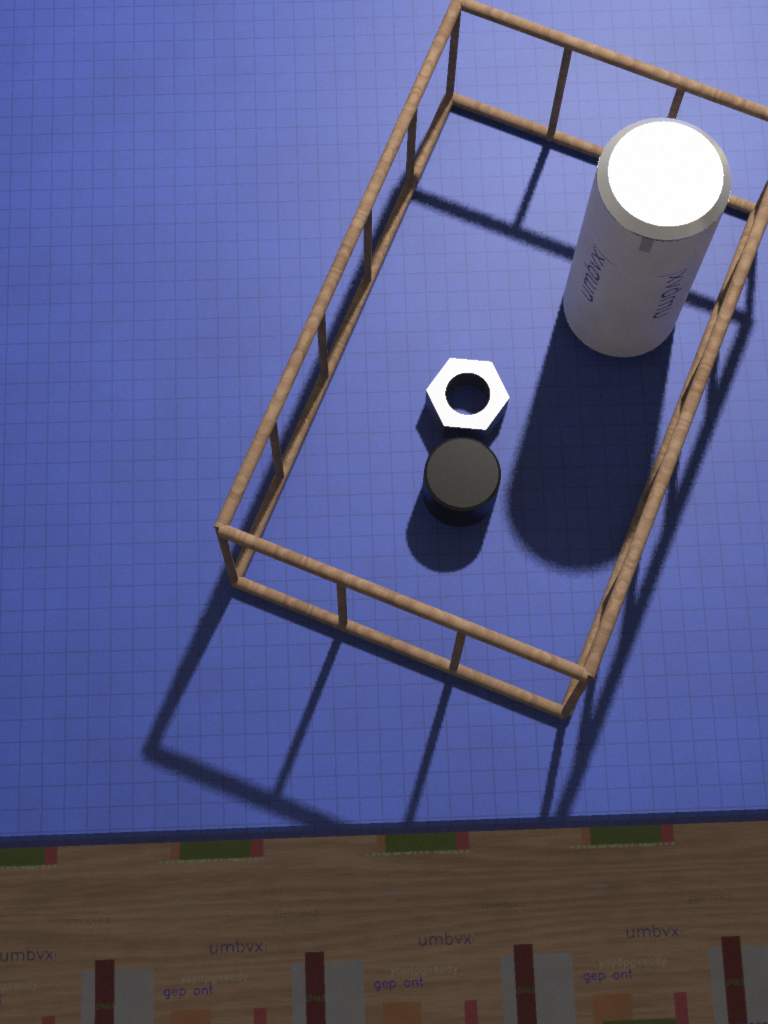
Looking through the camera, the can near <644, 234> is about 70.5 centimeters away.
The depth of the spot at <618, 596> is 70.8 centimeters.
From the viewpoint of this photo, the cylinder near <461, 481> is 78.4 centimeters away.
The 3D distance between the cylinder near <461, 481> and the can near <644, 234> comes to 14.0 centimeters.
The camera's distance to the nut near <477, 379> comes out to 81.5 centimeters.
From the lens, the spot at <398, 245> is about 84.5 centimeters away.
